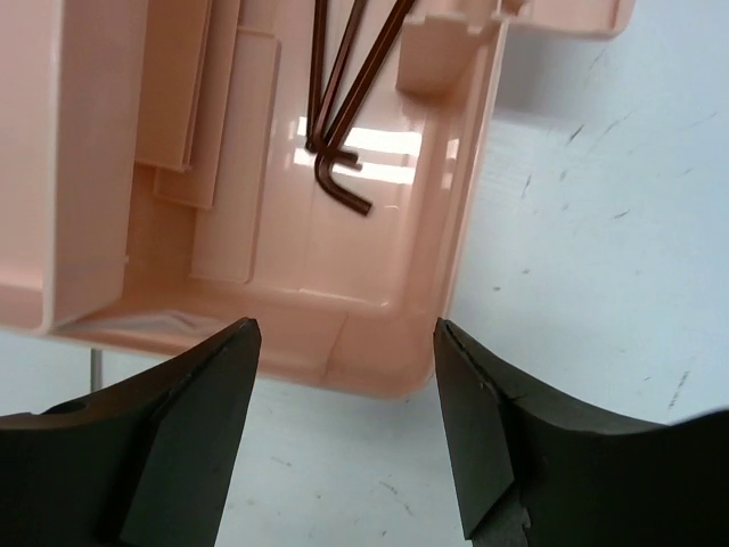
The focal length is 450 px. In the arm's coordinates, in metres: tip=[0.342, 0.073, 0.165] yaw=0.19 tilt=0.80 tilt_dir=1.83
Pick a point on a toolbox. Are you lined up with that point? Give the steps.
Toolbox: at (376, 343)
Spot straight below the gripper: (370, 284)
Error right in the image ≈ 0.007 m
Error up in the image ≈ -0.027 m
Image right, in the arm's axes = (cos(yaw), sin(yaw)) = (cos(0.19), sin(0.19)) = (0.982, 0.189)
Image up, in the arm's axes = (-sin(yaw), cos(yaw)) = (-0.189, 0.982)
Move = error right × image right + error up × image up = 0.007 × (0.982, 0.189) + (-0.027) × (-0.189, 0.982) = (0.012, -0.025) m
Goal = tip + move = (0.342, 0.073) + (0.012, -0.025) = (0.354, 0.048) m
Length of the move = √(0.012² + (-0.025)²) = 0.028 m
Lined up (within 0.02 m)? 0.028 ≥ 0.02, so no
